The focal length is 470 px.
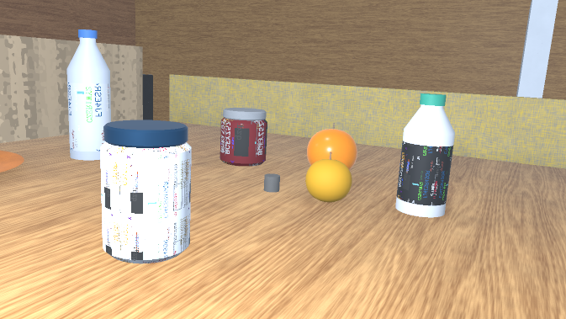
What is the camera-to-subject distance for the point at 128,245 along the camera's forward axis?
15.41 inches

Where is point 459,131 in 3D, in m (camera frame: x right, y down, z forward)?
(0.384, -0.060, 1.033)

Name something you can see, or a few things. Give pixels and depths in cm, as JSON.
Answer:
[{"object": "jar", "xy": [145, 190], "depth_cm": 38.3}, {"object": "cylinder", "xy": [272, 183], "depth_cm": 65.2}, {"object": "bottle", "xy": [425, 160], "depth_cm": 56.9}]

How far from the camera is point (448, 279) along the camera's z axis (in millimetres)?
409

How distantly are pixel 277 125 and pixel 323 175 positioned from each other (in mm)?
638

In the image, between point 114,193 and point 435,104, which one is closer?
point 114,193

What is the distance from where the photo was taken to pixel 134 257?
393mm

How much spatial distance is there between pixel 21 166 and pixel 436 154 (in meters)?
0.615

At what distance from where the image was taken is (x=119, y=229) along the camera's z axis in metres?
0.390

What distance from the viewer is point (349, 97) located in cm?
112.7

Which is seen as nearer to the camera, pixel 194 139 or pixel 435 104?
pixel 435 104

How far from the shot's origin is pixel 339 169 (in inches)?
23.60

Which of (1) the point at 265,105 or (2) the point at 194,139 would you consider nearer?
(2) the point at 194,139

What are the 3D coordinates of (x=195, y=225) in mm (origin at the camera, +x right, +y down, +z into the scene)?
(-94, 72, 502)

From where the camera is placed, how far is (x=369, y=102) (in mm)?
1108

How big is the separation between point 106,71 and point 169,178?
47.6 cm

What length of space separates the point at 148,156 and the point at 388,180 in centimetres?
48.2

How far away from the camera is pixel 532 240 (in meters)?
0.521
